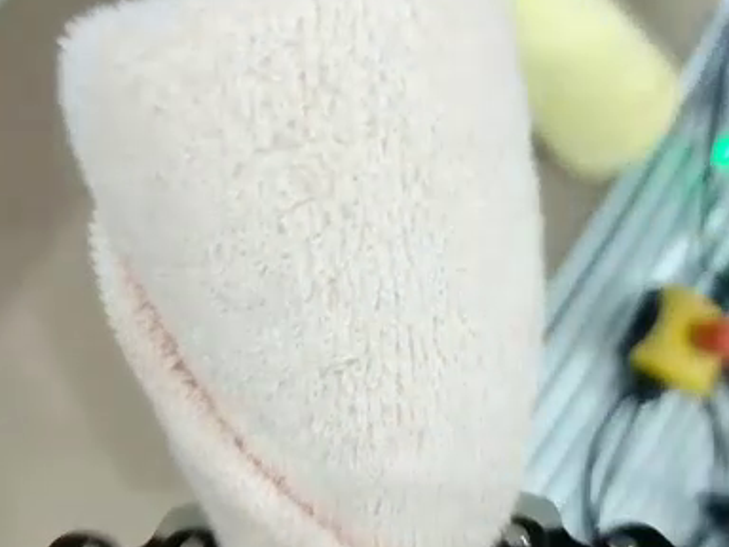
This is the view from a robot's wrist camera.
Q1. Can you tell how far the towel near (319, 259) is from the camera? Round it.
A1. 8 centimeters.

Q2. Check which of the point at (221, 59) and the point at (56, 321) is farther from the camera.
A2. The point at (56, 321).

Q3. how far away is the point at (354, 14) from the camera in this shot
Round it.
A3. 7 centimeters.

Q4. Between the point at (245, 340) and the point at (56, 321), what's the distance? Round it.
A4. 24 centimeters.

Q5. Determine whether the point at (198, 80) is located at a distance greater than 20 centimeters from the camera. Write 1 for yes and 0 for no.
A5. 0

